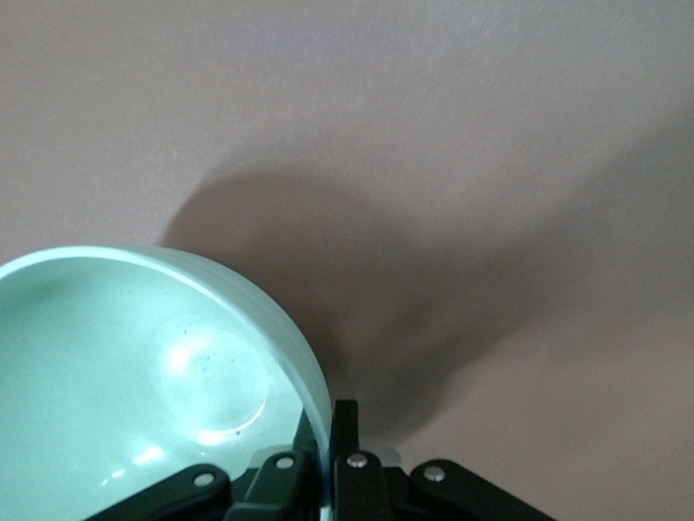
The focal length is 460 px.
Query: From the camera's point of view, is the green bowl at 144,384 more than 3.1 inches away? Write 1 for yes and 0 for no.
Result: 1
Query: Which one is less deep in the scene, the spot at pixel 576,61 or the spot at pixel 382,248?
Result: The spot at pixel 576,61
Query: please estimate depth for the spot at pixel 16,168
Result: ~7.8 inches
Query: How do the spot at pixel 589,41 and the spot at pixel 459,299 compare, which is closer to the camera?
Result: The spot at pixel 589,41
Query: In this image, is the spot at pixel 637,461 over 10 inches away from the camera? Write 1 for yes and 0 for no.
Result: 0
